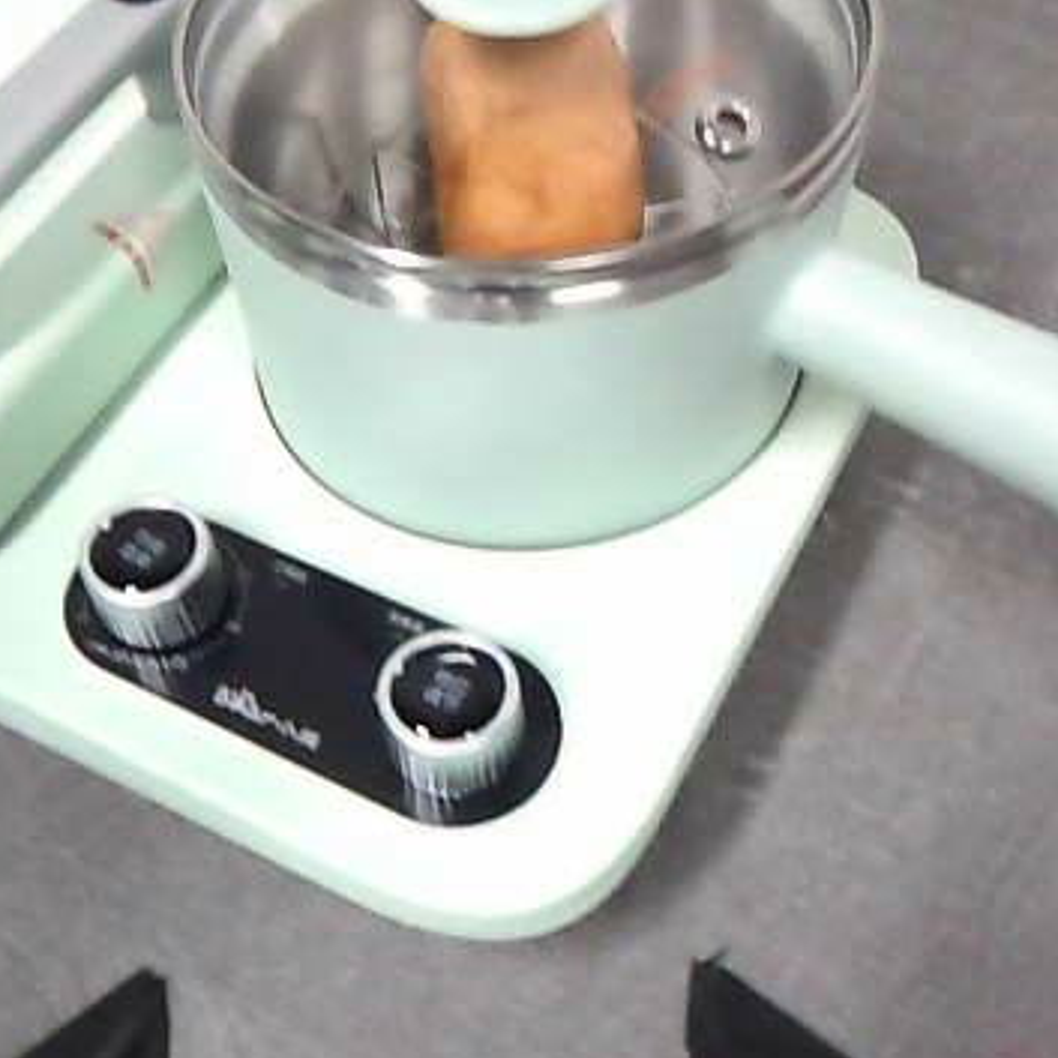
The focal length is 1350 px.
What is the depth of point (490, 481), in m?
0.322
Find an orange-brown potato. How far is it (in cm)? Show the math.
Pixel: (531, 115)
Opposite edges: (431, 144), (634, 128)
Apparent span = sqrt((634 - 431)^2 + (144 - 128)^2) = 204 px
Actual span ≈ 4.7 cm
Depth = focal length * actual span / apparent span = 1350 * 4.7 / 204 = 31.1 cm
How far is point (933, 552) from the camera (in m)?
0.404
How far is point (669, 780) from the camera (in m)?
0.314
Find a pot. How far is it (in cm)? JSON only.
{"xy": [558, 400], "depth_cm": 29.7}
